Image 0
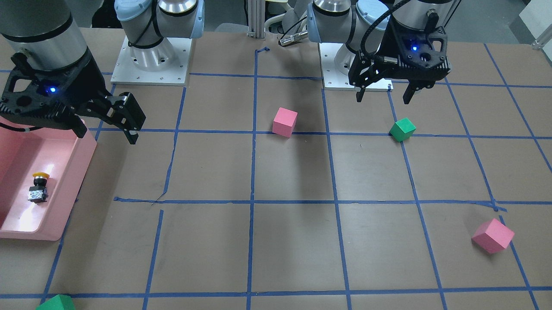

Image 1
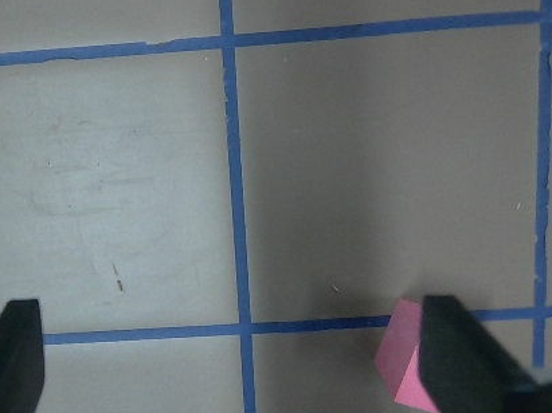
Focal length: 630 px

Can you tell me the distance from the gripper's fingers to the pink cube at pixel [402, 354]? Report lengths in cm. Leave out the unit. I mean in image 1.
37.8
